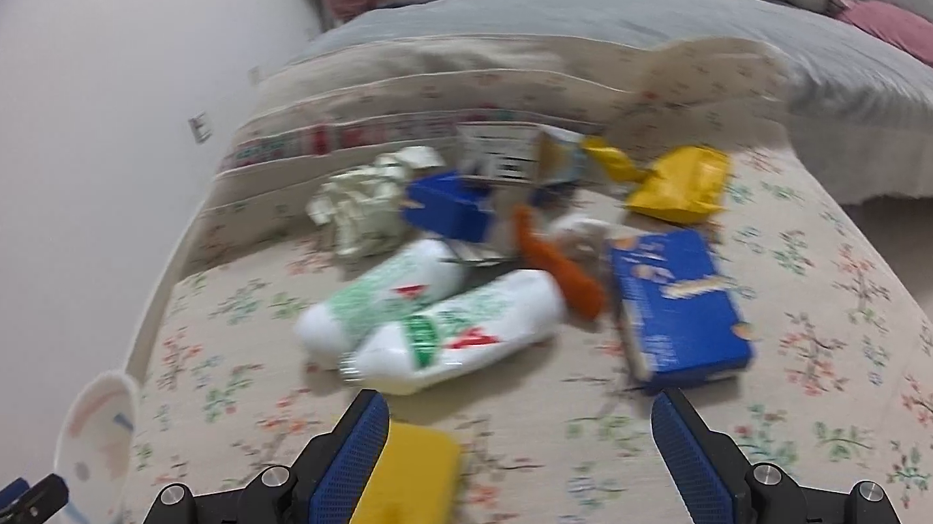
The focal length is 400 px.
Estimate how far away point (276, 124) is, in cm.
25.8
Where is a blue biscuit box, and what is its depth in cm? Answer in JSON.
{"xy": [683, 328], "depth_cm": 18.6}
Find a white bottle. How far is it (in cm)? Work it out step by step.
Location: (470, 331)
Edge pixels: (350, 381), (560, 293)
Apparent size = √((560 − 350)² + (381 − 293)²) = 228 px
Physical size ≈ 11.5 cm
Depth = focal length × physical size ÷ apparent size = 400 × 11.5 ÷ 228 = 20.2 cm
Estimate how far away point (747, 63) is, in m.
0.30
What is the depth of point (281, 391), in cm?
20.6
